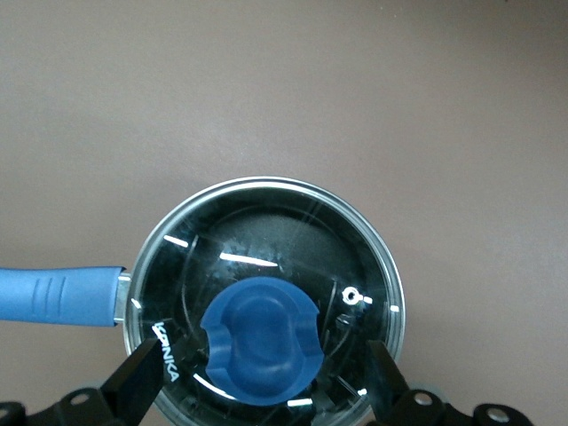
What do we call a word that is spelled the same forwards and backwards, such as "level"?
A word like that is called a palindrome.
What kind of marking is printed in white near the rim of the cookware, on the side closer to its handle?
It is white lettering that looks like a brand name.
I want to know how far point x=486, y=331 is from point x=371, y=256. Give it in cm.
15.7 centimetres
Estimate how far the blue knob at x=263, y=343 lies from point x=497, y=85 in the physical scene. Give it in cm.
29.7 centimetres
Which one is more in the foreground, point x=328, y=82 or the blue knob at x=263, y=343?
The blue knob at x=263, y=343
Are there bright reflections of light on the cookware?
Yes, there are several.
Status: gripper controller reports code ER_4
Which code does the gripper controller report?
The gripper controller reports code ER_4.
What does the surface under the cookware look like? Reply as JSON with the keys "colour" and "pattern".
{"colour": "greyish beige", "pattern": "plain"}
What's the spatial distance between point x=511, y=126 and point x=328, y=82, in cm?
16.6 centimetres
